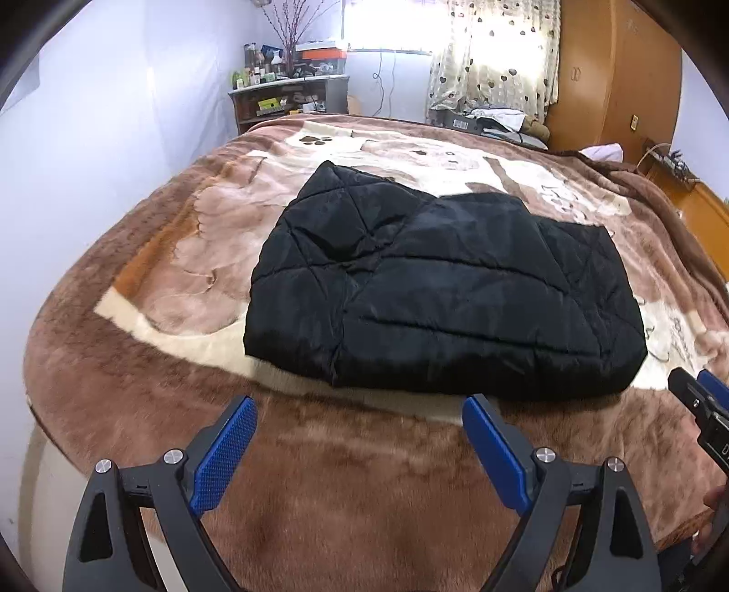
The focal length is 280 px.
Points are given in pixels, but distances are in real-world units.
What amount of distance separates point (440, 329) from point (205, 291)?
349mm

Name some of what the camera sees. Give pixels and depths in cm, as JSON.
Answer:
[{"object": "black quilted jacket", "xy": [438, 296], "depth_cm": 25.9}, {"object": "brown bear-print blanket", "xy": [151, 283], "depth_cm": 37.3}, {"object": "cluttered shelf", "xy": [292, 98], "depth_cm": 142.9}]

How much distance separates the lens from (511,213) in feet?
0.920

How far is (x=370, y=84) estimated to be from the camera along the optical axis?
1517 mm

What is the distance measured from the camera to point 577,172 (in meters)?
0.862

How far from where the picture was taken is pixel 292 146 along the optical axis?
0.769 meters

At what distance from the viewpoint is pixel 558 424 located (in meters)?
0.263

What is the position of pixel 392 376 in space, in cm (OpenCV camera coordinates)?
(2.8, 5.5, 25.7)

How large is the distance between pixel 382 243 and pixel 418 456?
233mm

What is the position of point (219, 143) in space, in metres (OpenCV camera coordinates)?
(-0.954, -1.174, 1.435)

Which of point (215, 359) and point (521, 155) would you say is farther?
point (521, 155)

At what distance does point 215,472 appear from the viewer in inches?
2.79

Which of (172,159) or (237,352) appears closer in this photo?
(237,352)

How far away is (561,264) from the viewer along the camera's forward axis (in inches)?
11.61

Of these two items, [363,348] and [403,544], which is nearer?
[403,544]

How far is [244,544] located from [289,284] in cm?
24.2

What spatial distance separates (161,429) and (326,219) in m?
0.285

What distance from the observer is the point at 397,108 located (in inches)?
64.81
